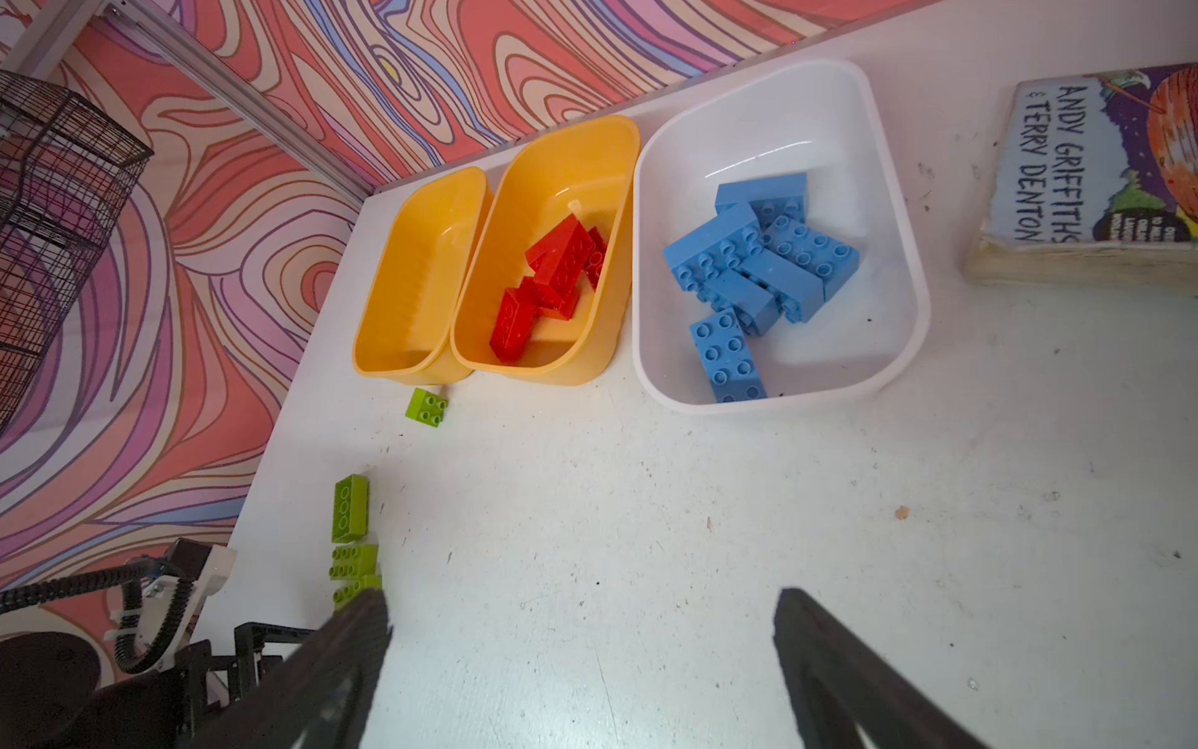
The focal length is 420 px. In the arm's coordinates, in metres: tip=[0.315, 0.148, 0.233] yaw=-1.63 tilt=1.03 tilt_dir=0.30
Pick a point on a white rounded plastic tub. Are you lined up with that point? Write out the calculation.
White rounded plastic tub: at (796, 120)
Going straight down, the gripper lands at: (745, 602)
Offset right in the picture ≈ 0.103 m
Offset up in the picture ≈ 0.321 m
Picture right, in the arm's axes = (cos(yaw), sin(yaw)) = (cos(-1.63), sin(-1.63)) = (-0.059, -0.998)
Picture up, in the arm's axes = (-sin(yaw), cos(yaw)) = (0.998, -0.059)
Move = offset right · picture right + offset up · picture up = 0.103 · (-0.059, -0.998) + 0.321 · (0.998, -0.059) = (0.314, -0.122) m
New position = tip + move = (0.315, 0.148) + (0.314, -0.122) = (0.629, 0.026) m
Distance to move = √(0.314² + (-0.122)²) = 0.337 m
Lined up (within 0.02 m)? 0.337 ≥ 0.02, so no
